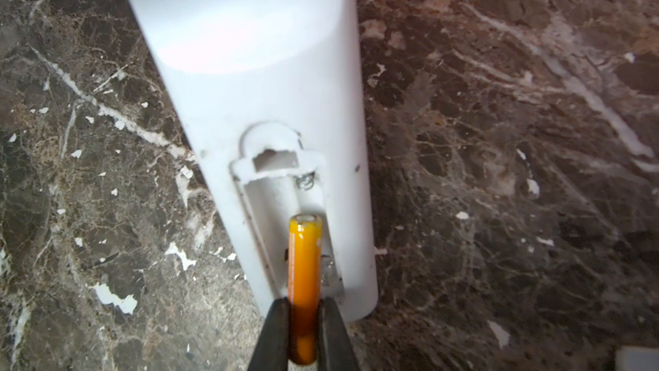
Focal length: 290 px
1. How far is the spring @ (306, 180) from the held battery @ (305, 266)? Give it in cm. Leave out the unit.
2.3
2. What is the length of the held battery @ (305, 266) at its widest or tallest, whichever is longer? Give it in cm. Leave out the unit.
4.3
